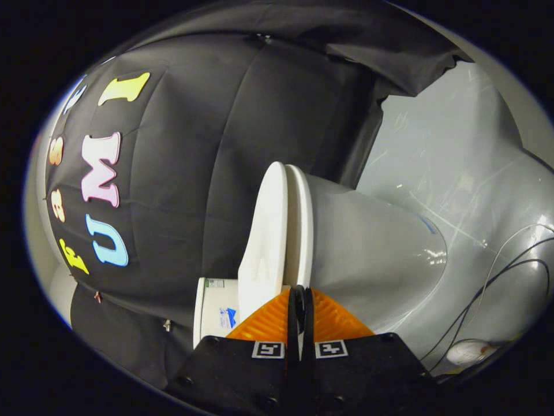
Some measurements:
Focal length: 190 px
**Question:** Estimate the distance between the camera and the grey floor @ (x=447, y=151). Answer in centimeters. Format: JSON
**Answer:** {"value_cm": 34.1}

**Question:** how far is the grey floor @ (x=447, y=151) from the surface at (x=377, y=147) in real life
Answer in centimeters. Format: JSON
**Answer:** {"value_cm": 30.6}

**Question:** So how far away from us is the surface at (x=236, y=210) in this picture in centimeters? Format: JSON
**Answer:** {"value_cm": 74.5}

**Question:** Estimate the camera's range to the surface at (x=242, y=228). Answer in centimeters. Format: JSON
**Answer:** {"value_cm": 78.2}

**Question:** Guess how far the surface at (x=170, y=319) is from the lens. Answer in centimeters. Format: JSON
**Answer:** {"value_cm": 95.3}

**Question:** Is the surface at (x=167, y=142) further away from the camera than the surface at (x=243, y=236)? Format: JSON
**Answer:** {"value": false}

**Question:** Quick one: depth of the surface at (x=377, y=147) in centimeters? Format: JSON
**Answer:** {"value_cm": 62.4}

